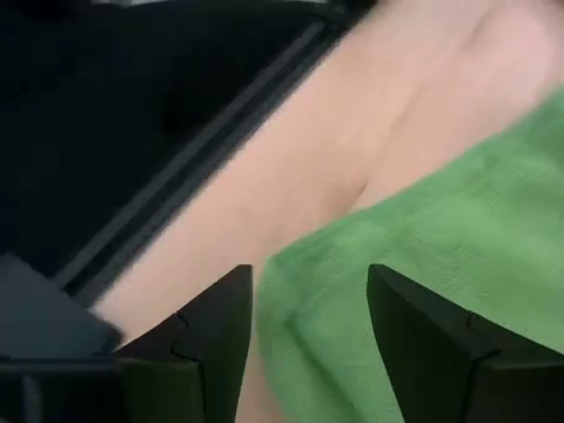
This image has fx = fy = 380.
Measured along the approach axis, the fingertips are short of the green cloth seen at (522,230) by 4.5 cm.
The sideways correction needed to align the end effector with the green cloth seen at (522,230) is 8.7 cm right.
